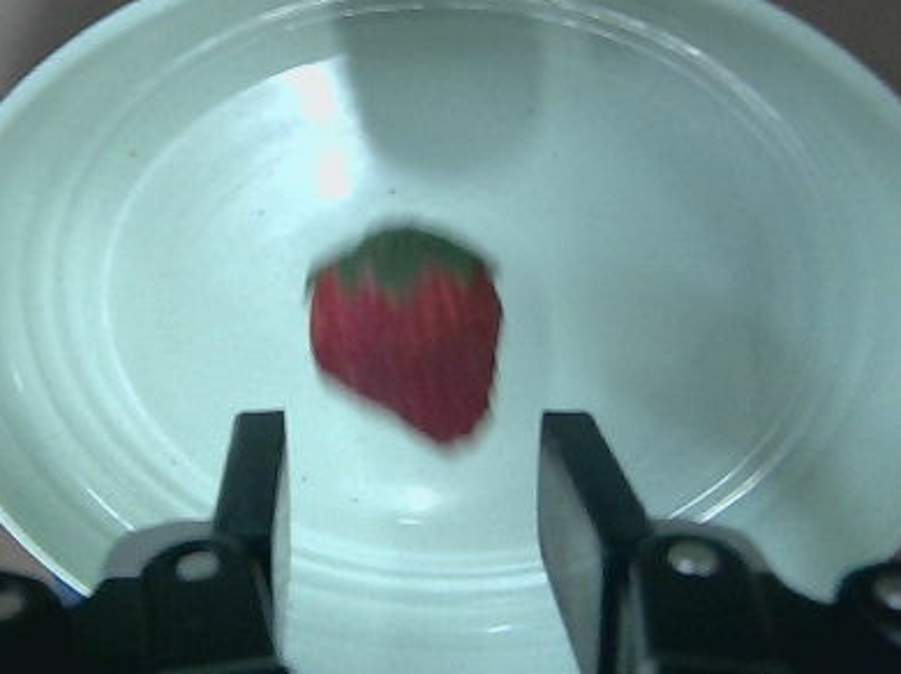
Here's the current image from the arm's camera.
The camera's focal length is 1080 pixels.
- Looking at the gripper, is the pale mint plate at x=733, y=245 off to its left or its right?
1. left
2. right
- 2.
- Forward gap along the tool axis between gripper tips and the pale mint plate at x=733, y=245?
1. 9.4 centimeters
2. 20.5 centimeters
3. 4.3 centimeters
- 3.
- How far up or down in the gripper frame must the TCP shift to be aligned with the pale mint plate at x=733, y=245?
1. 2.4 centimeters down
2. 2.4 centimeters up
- 2.
